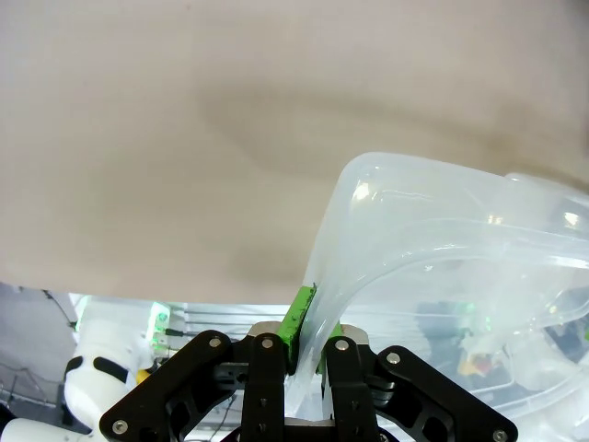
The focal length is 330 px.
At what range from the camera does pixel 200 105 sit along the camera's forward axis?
0.923ft

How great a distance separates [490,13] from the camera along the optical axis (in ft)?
0.897

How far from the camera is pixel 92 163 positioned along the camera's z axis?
0.279m

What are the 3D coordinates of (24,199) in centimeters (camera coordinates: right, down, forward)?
(-27.6, -3.0, 27.2)

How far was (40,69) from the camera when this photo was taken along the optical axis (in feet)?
0.724

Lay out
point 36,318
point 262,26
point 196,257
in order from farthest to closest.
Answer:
1. point 36,318
2. point 196,257
3. point 262,26

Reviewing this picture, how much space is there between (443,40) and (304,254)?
29.2 centimetres

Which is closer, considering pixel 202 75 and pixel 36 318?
pixel 202 75

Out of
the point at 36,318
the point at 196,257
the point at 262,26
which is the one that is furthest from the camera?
the point at 36,318

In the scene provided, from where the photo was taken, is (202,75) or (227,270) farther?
(227,270)

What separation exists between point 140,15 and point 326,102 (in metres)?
0.194

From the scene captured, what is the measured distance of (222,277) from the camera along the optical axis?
376 millimetres

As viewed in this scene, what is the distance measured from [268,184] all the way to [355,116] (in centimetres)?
11.4

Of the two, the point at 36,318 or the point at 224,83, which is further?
the point at 36,318

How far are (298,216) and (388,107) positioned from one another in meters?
0.154

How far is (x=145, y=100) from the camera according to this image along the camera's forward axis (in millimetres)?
266

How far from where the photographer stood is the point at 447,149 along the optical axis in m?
0.367

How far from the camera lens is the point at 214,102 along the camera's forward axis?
28.3 centimetres

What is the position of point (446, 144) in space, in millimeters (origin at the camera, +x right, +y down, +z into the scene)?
(192, -101, 363)

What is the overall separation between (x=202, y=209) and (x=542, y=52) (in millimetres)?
489

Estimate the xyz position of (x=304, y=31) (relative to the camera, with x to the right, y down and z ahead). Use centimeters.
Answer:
(1.6, -18.1, 27.1)

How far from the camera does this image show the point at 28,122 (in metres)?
0.240

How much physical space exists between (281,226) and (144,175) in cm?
15.4
